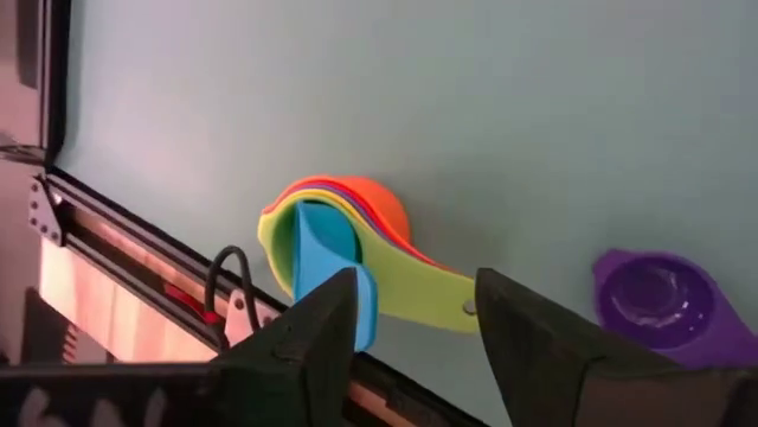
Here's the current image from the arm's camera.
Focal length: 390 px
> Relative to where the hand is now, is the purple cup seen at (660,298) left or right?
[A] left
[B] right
B
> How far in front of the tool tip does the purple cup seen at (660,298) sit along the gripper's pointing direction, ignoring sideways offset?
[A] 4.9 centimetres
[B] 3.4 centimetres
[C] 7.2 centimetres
C
